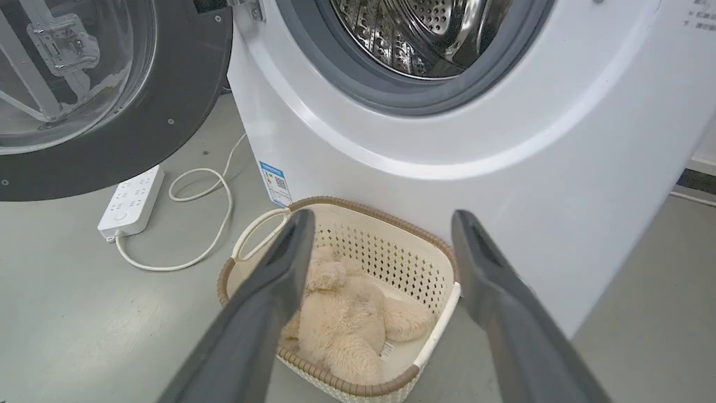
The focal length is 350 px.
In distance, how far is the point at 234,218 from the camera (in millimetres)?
786

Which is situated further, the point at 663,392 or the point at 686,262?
the point at 686,262

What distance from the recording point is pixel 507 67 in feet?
1.03

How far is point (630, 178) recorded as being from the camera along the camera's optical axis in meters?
0.28

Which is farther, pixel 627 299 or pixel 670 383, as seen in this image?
pixel 627 299

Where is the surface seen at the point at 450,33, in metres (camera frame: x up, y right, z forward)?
(0.337, 0.184, 0.673)

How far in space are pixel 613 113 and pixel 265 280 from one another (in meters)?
0.30

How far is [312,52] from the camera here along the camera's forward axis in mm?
456

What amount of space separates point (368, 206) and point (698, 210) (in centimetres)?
70.8

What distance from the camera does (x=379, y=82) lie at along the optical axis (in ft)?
1.46

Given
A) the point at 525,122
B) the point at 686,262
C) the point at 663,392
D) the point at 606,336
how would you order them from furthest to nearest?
the point at 686,262, the point at 606,336, the point at 663,392, the point at 525,122

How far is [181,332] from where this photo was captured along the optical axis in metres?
0.58

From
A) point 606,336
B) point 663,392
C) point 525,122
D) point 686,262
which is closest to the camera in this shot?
point 525,122

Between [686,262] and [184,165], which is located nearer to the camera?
[686,262]

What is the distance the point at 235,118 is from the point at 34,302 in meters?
0.72

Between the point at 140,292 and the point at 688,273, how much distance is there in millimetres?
1000

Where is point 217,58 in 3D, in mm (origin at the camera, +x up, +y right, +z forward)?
(193, -188, 465)

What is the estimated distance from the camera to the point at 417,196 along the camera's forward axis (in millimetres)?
463

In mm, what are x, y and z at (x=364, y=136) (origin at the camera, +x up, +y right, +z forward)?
(92, 9, 484)

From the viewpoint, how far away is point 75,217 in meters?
0.85

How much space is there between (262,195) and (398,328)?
48.9 cm

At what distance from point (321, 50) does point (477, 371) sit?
49.6cm

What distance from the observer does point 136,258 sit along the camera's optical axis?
2.388ft
